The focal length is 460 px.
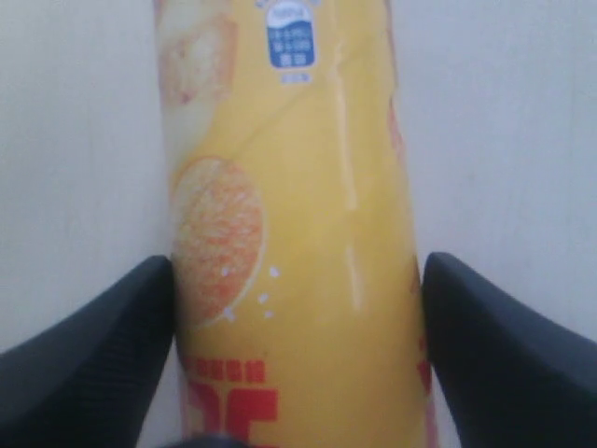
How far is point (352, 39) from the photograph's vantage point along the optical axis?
102 mm

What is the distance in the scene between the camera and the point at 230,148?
0.319 feet

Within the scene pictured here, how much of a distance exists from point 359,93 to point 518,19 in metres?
0.097

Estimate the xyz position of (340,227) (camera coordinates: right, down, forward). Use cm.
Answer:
(0.9, 0.5, 9.6)

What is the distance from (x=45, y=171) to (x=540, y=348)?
17.4 centimetres

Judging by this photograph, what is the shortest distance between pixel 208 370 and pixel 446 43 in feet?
0.441

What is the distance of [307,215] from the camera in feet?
0.311

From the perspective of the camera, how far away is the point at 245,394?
94 mm

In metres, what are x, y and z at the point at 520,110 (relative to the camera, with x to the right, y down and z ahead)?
(0.078, -0.032, 0.160)

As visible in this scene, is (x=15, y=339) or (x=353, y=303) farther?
(x=15, y=339)

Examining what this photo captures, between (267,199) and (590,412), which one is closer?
(590,412)

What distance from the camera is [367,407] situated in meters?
0.094

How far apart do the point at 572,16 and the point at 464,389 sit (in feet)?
0.449

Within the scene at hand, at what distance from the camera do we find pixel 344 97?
9.9cm

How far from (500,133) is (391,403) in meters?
0.105

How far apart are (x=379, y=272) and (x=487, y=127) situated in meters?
0.089

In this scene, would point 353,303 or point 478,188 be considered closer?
point 353,303

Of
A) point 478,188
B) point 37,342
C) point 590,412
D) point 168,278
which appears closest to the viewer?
point 590,412

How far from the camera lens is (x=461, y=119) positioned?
0.532ft

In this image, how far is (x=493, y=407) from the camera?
0.081m

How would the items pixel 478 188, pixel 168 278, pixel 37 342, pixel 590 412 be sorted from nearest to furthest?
pixel 590 412, pixel 37 342, pixel 168 278, pixel 478 188

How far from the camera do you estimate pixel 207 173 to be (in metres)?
0.099

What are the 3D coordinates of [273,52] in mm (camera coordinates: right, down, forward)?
(-5, -32, 97)
